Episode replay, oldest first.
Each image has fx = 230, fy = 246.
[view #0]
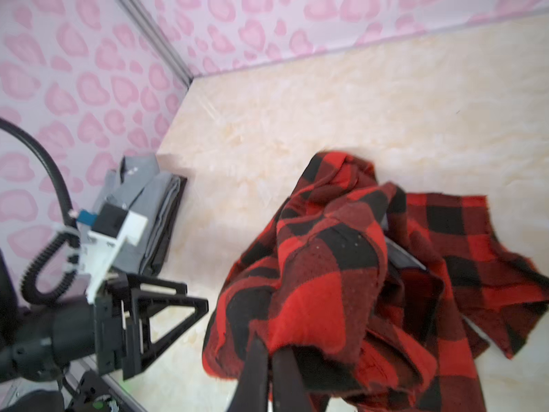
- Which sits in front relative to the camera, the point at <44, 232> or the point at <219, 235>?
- the point at <219, 235>
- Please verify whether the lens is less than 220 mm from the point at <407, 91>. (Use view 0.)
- no
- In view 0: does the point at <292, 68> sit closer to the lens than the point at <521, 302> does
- no
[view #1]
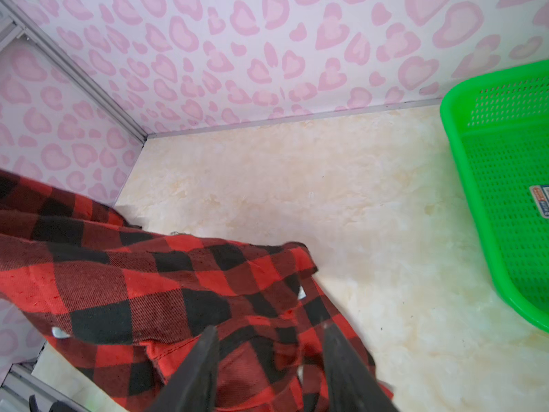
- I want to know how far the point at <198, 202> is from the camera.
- 620 mm
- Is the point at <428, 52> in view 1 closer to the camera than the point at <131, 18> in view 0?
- yes
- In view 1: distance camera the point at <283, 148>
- 606 mm
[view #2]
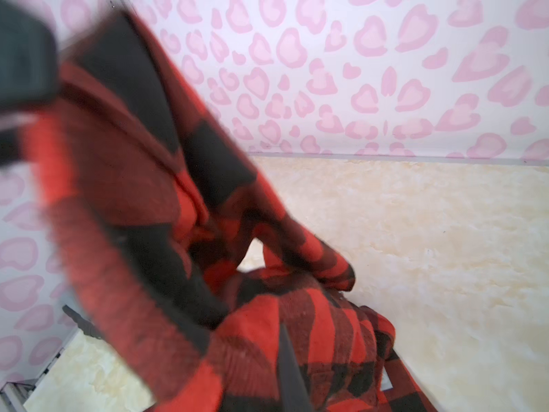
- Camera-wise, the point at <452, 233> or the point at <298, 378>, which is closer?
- the point at <298, 378>
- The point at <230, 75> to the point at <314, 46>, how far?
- 233 mm
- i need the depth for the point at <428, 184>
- 479 mm
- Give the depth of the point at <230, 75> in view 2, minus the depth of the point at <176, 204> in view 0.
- 100 mm
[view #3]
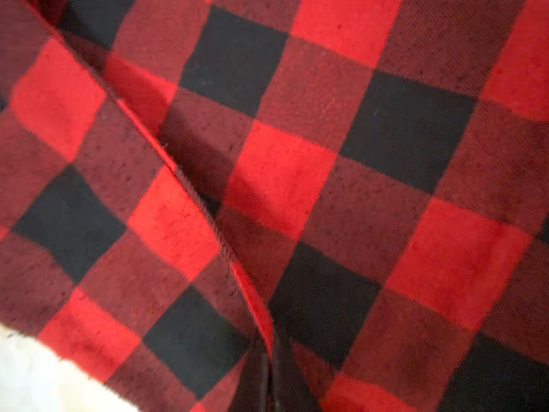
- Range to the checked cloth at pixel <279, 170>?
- 99 mm
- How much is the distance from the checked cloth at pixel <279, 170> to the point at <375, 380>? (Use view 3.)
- 94 mm
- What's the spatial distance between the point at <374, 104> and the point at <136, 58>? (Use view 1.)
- 636 mm
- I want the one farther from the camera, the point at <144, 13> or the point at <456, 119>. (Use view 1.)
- the point at <144, 13>
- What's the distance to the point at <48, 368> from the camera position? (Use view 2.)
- 488 mm
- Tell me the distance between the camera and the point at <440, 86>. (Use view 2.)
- 442 mm
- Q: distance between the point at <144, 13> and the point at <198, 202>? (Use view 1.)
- 420 mm
